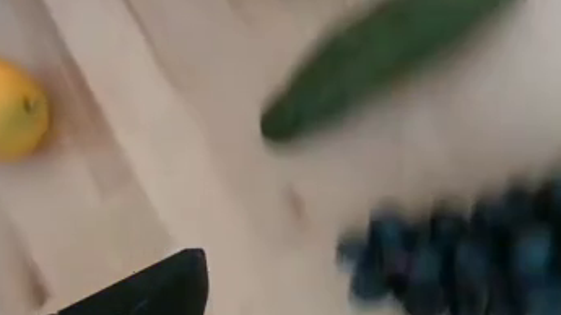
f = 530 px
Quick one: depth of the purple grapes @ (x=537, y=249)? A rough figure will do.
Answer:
approximately 17cm
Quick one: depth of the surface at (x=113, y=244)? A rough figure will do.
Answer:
approximately 30cm
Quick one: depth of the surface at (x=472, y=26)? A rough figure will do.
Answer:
approximately 20cm
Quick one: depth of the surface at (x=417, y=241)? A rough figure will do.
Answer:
approximately 21cm
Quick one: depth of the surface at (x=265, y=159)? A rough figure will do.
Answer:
approximately 26cm
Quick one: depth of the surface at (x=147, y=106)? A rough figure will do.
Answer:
approximately 29cm
